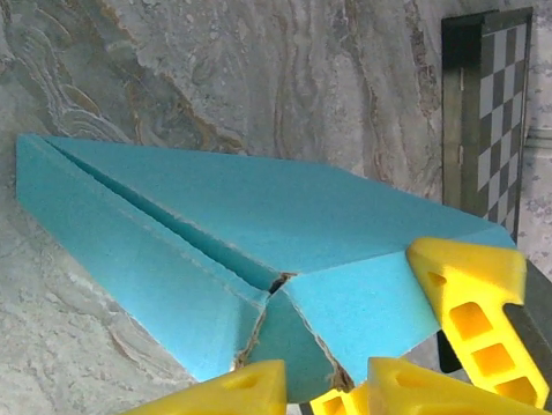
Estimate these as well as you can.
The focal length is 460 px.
In the photo, the turquoise card paper box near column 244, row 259 is found to the left of the gripper.
The vertical component of the turquoise card paper box's offset from the gripper axis, in the wrist image, is 1.3 cm up.
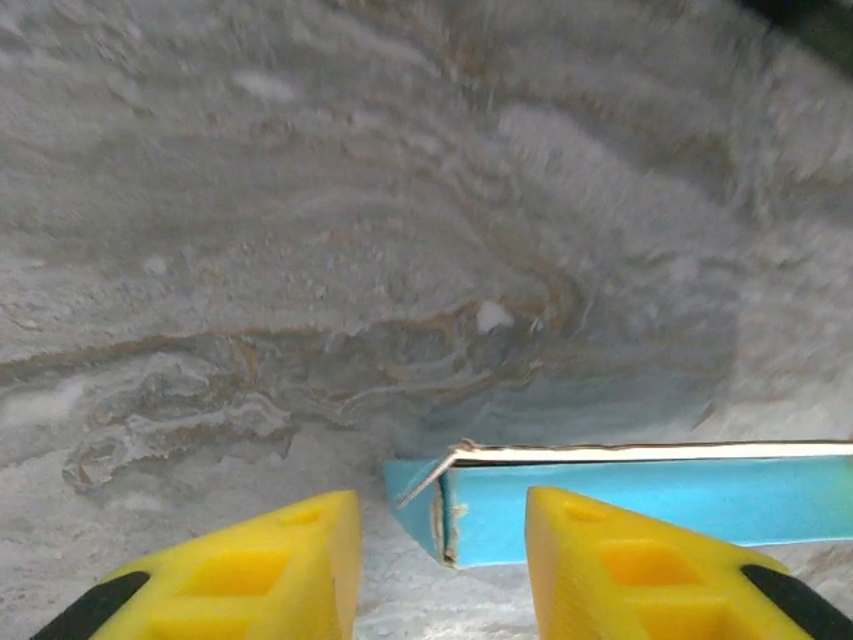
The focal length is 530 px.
In the photo, the turquoise card paper box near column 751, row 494 is found to the right of the gripper.
